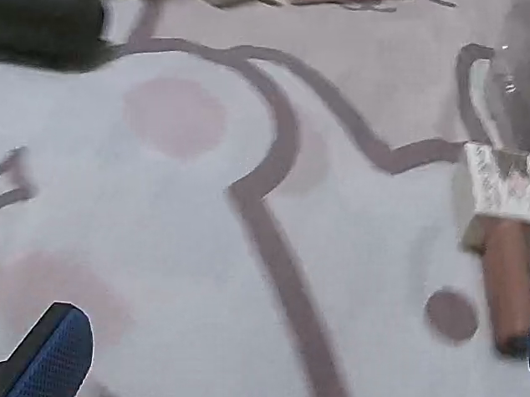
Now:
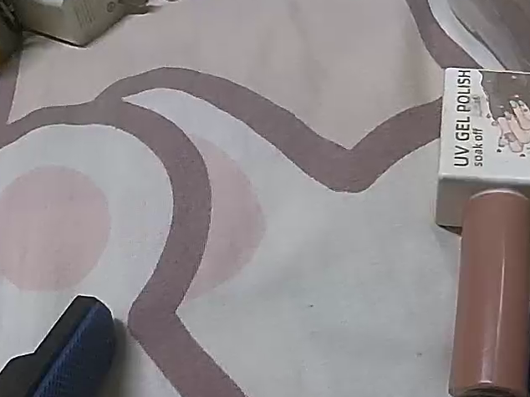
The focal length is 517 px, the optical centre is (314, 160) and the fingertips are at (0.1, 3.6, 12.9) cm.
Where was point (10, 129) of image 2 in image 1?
[154, 42]
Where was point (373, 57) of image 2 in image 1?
[423, 101]
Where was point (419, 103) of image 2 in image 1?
[444, 139]
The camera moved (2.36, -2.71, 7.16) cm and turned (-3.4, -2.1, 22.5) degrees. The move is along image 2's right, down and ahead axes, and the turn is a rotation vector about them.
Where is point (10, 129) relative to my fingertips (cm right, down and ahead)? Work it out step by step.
Match in image 1: (154, 42)
Lens distortion: too large to triangulate
Estimated depth ~ 16.5 cm
Right of the camera ~ -11.1 cm
Down from the camera ~ -1.2 cm
Offset = (right, down, depth) - fingertips = (-11.1, -1.2, 16.5) - (0.1, 3.6, 12.9) = (-11.2, -4.8, 3.6) cm
Would the fingertips close on that exact spot? no
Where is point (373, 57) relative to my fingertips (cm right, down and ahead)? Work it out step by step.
Match in image 1: (423, 101)
Lens distortion: small
With the camera's turn undone = (423, 101) rotated by (3.4, 2.1, -22.5) degrees = (406, 28)
Disparity in x = 406 - 373 = 33 px
Pixels from centre = 406 - 314 = 92 px
Depth = (focal length * move right - pixels from centre * move ahead) / disparity = (517 * 2.36 - 92 * 7.16) / 33 = (1220.12 - 658.72) / 33 = 561.4 / 33 = 17.0 cm
Right of the camera = (x - centre x) * depth / focal length = (373 - 314) * 17.0 / 517 = 1.9 cm
Down from the camera = (y - centre y) * depth / focal length = (57 - 160) * 17.0 / 517 = -3.4 cm
Offset = (right, down, depth) - fingertips = (1.9, -3.4, 17.0) - (0.1, 3.6, 12.9) = (1.8, -7.0, 4.1) cm
Would the fingertips close on that exact spot? no
